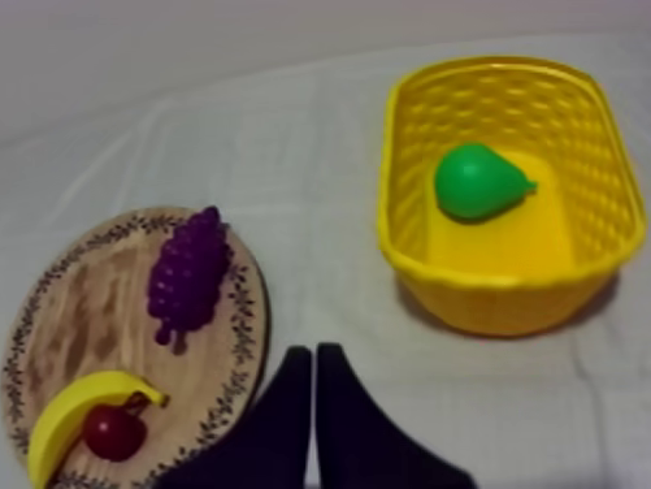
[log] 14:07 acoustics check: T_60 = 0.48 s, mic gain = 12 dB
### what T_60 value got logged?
0.48 s

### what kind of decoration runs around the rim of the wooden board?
there's a dark leafy vine pattern going around the rim.

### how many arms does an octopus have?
an octopus has eight arms.

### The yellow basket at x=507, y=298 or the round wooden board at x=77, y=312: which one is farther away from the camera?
The round wooden board

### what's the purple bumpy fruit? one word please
grapes

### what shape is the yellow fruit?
it's long and curved, like a crescent.

